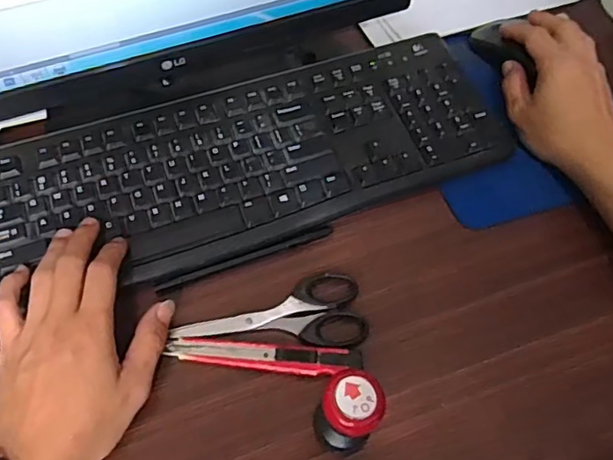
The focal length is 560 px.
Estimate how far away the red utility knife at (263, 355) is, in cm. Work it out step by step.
Opposite edges: (165, 350), (363, 366)
Real size parallel to the image plane ≈ 14.0 cm
Apparent size = √((363 - 165)² + (366 - 350)²) = 199 px
Depth = focal length · real size / apparent size = 560 · 14.0 / 199 = 39.4 cm
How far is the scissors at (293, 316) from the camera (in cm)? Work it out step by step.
Opposite edges: (170, 331), (369, 329)
Real size parallel to the image plane ≈ 14.7 cm
Apparent size = √((369 - 170)² + (331 - 329)²) = 199 px
Depth = focal length · real size / apparent size = 560 · 14.7 / 199 = 41.4 cm
